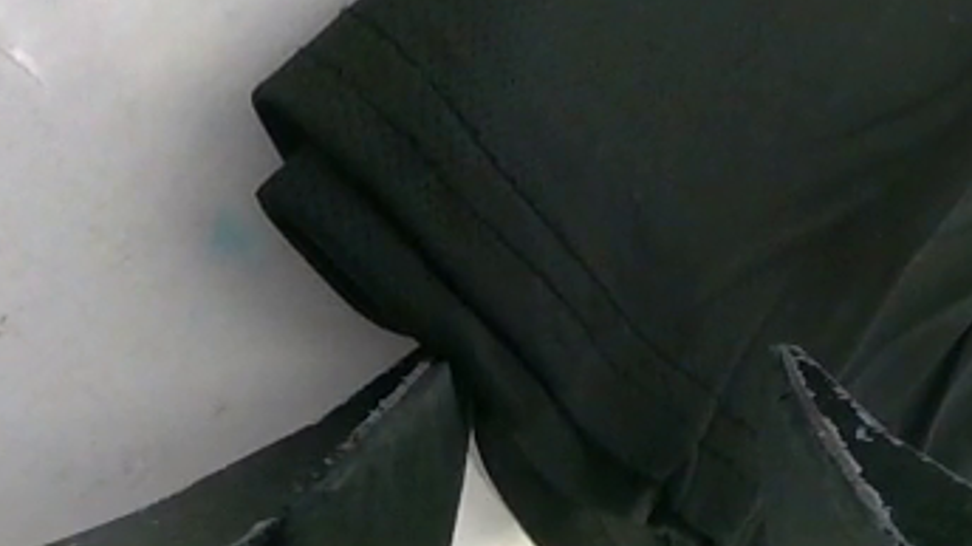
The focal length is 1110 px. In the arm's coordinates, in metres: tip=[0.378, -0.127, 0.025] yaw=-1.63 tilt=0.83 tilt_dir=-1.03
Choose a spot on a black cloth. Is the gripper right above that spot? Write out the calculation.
Black cloth: at (916, 35)
Going straight down, the gripper lands at: (579, 346)
Gap right in the picture ≈ 0.077 m
Gap up in the picture ≈ 0.029 m
Picture right, in the arm's axes = (cos(yaw), sin(yaw)) = (cos(-1.63), sin(-1.63)) = (-0.059, -0.998)
Picture up, in the arm's axes = (-sin(yaw), cos(yaw)) = (0.998, -0.059)
Move = gap right · picture right + gap up · picture up = 0.077 · (-0.059, -0.998) + 0.029 · (0.998, -0.059) = (0.024, -0.079) m
Target = tip + move = (0.378, -0.127) + (0.024, -0.079) = (0.402, -0.206) m
Distance to move = √(0.024² + (-0.079)²) = 0.083 m
Lined up (within 0.02 m)? 0.083 ≥ 0.02, so no
